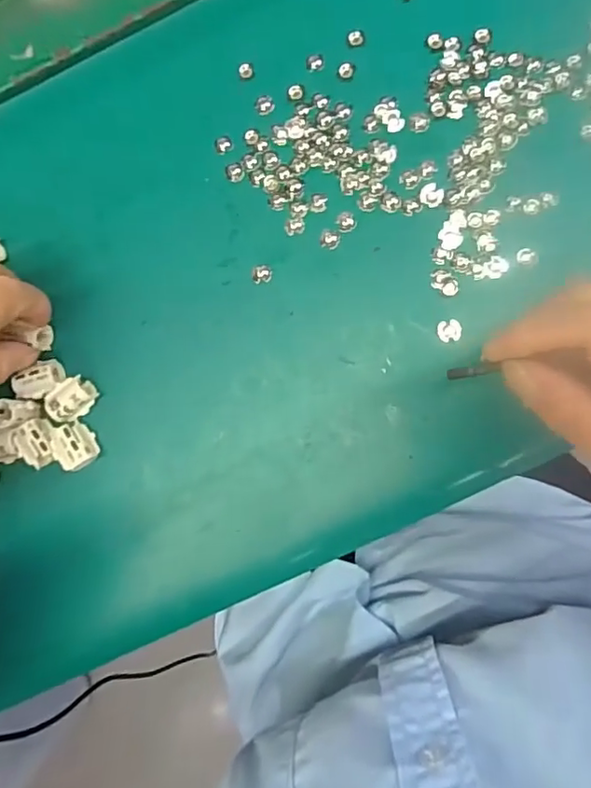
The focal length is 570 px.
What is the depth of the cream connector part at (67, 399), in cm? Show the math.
Opposite edges: (47, 414), (94, 384)
Actual size ≈ 2.9 cm
Size in pixels = √((94 - 47)² + (414 - 384)²) = 56 px
Distance from the camera = focal length × actual size / size in pixels = 570 × 2.9 / 56 = 29.5 cm
